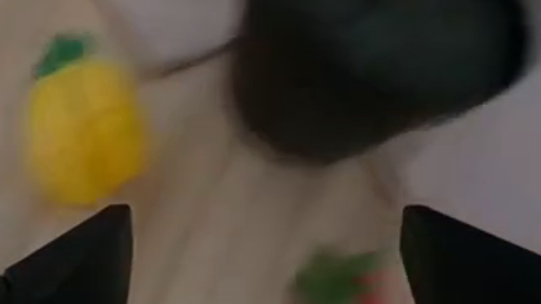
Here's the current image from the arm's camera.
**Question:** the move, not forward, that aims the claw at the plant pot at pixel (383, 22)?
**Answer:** right by 4.8 cm, up by 3.0 cm

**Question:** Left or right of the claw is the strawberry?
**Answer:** right

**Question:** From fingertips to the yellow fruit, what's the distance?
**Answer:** about 10.5 cm

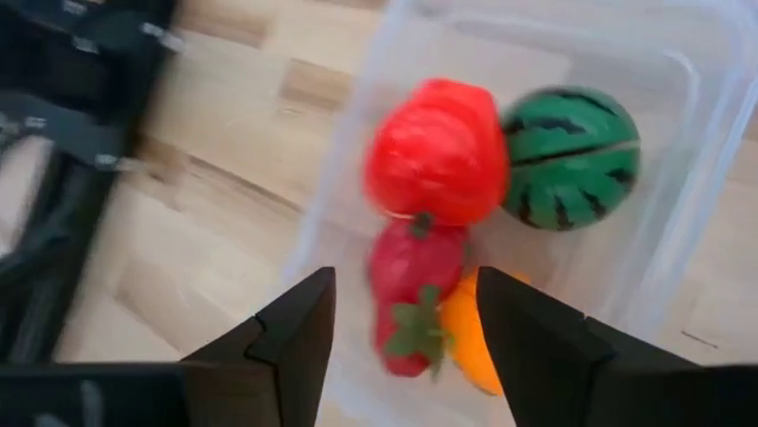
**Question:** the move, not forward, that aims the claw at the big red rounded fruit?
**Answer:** right by 1.1 cm, up by 3.0 cm

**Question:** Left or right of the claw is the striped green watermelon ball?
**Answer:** right

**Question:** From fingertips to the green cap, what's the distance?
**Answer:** about 5.5 cm

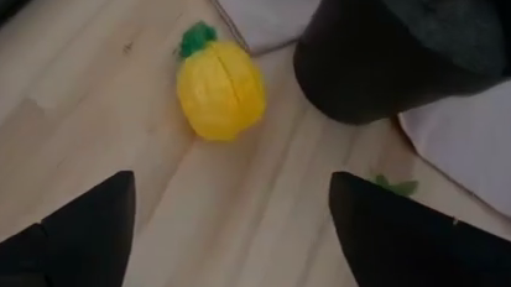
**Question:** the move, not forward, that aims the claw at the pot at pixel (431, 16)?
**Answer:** right by 11.7 cm, up by 3.7 cm

